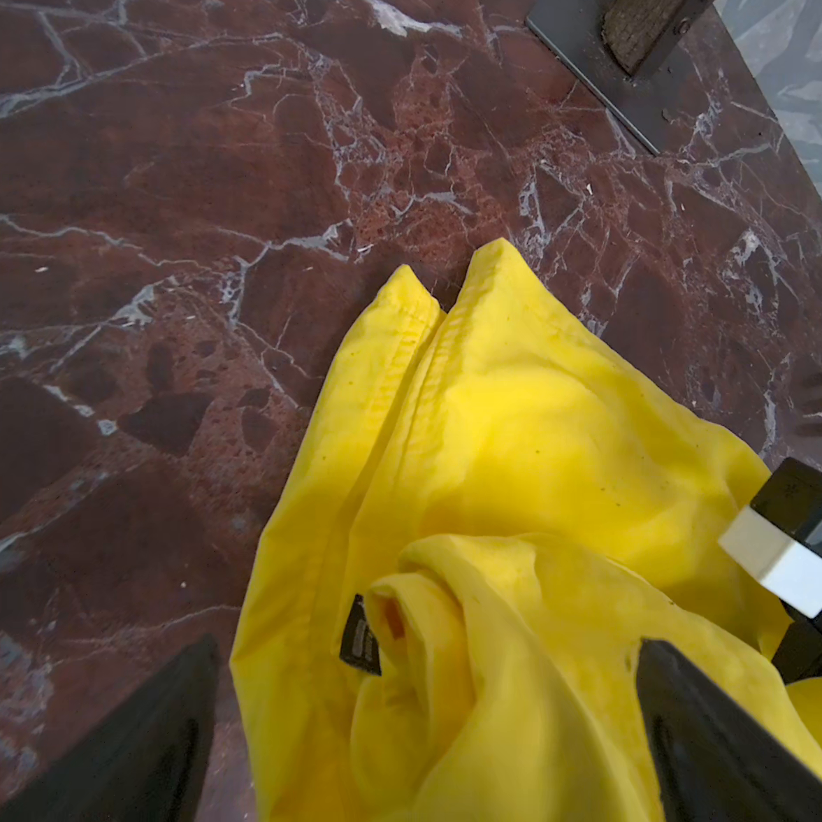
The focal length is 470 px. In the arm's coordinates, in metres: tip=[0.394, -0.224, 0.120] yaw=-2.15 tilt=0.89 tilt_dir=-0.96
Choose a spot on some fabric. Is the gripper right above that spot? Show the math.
Fabric: pixel (508, 495)
Where the gripper would land: (319, 626)
Offset right in the picture ~ 0.086 m
Offset up in the picture ~ 0.050 m
Picture right, in the arm's axes = (cos(yaw), sin(yaw)) = (cos(-2.15), sin(-2.15)) = (-0.547, -0.837)
Picture up, in the arm's axes = (-sin(yaw), cos(yaw)) = (0.837, -0.547)
Move = offset right * picture right + offset up * picture up = 0.086 * (-0.547, -0.837) + 0.050 * (0.837, -0.547) = (-0.005, -0.099) m
Target = tip + move = (0.394, -0.224) + (-0.005, -0.099) = (0.389, -0.323) m
Length of the move = sqrt((-0.005)**2 + (-0.099)**2) = 0.099 m
Lined up (within 0.02 m)? 0.099 >= 0.02, so no
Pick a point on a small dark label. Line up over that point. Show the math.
Small dark label: pixel (359, 652)
Where the gripper would land: (319, 626)
Offset right in the picture ~ 0.011 m
Offset up in the picture ~ -0.007 m
Picture right, in the arm's axes = (cos(yaw), sin(yaw)) = (cos(-2.15), sin(-2.15)) = (-0.547, -0.837)
Picture up, in the arm's axes = (-sin(yaw), cos(yaw)) = (0.837, -0.547)
Move = offset right * picture right + offset up * picture up = 0.011 * (-0.547, -0.837) + (-0.007) * (0.837, -0.547) = (-0.012, -0.005) m
Target = tip + move = (0.394, -0.224) + (-0.012, -0.005) = (0.382, -0.229) m
Length of the move = sqrt((-0.012)**2 + (-0.005)**2) = 0.013 m
Lined up before the move (within 0.02 m)? 0.013 < 0.02, so yes
